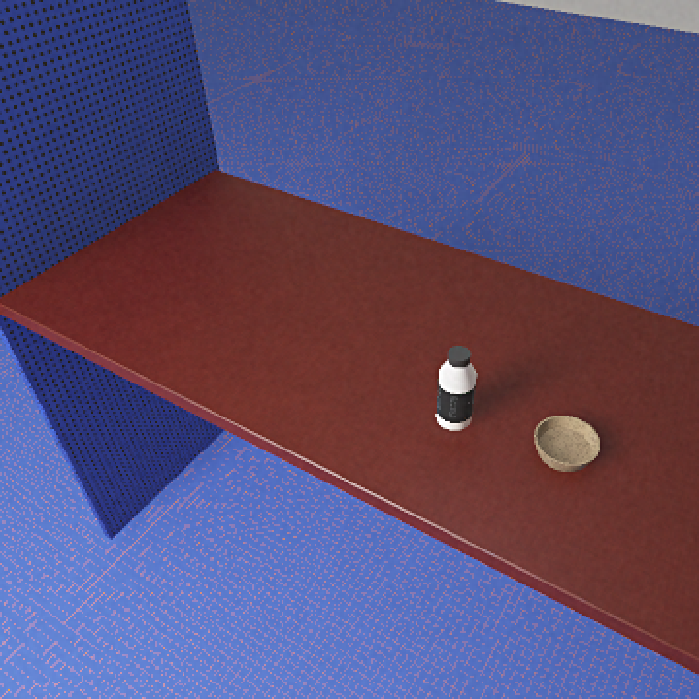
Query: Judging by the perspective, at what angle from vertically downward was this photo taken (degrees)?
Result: 48
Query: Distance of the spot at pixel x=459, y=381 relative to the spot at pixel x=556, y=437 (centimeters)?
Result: 16.6
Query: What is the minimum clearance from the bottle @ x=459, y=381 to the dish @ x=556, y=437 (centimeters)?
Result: 9.1
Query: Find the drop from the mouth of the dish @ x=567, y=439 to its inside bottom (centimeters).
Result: 1.8
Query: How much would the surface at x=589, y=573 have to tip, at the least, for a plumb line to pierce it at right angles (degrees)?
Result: 0
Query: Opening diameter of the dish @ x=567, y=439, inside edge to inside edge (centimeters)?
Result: 8.2
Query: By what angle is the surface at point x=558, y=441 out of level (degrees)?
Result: 0
